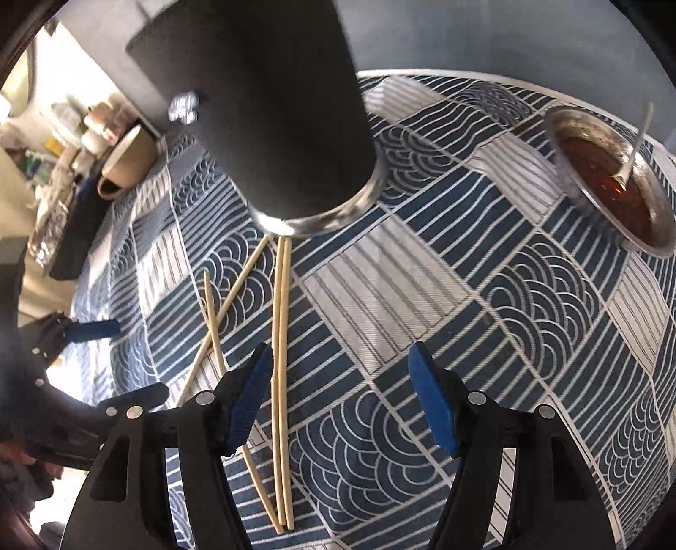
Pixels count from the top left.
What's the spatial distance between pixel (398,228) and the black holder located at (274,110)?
4.1 inches
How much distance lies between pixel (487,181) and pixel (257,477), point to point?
10.0 inches
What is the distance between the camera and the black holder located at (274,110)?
3.7 inches
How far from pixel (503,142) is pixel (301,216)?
7.2 inches
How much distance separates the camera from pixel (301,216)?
6.7 inches
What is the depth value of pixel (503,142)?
6.5 inches
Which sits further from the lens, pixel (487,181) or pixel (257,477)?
pixel (487,181)
